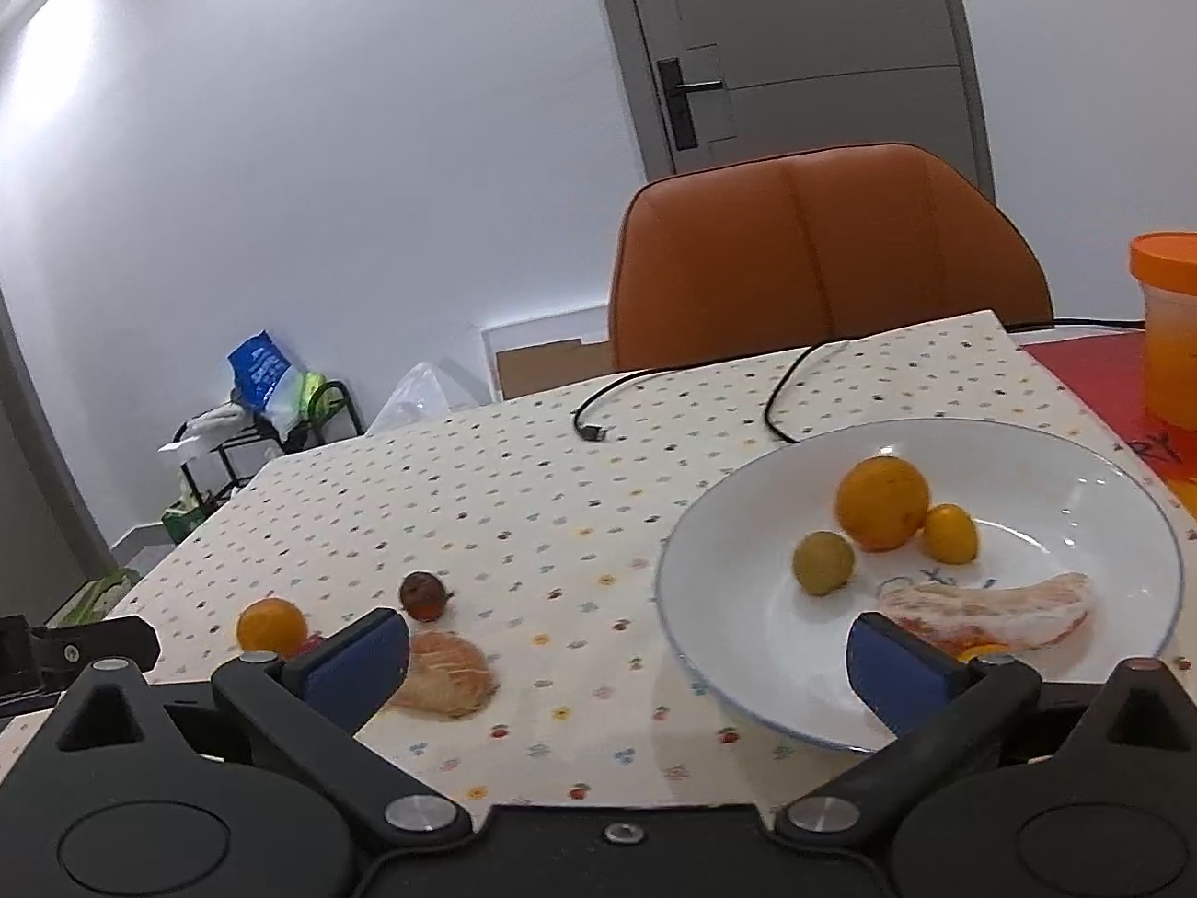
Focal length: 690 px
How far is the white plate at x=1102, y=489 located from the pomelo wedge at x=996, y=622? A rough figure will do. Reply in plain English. Straight-line distance, the white plate at x=1102, y=489 to the pomelo wedge at x=996, y=622: 4 inches.
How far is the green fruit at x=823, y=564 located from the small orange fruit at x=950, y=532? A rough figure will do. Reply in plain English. Straight-line distance, the green fruit at x=823, y=564 to the small orange fruit at x=950, y=532: 2 inches.
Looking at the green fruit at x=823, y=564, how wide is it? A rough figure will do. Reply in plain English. Edge to edge, the green fruit at x=823, y=564 spans 1 inch.
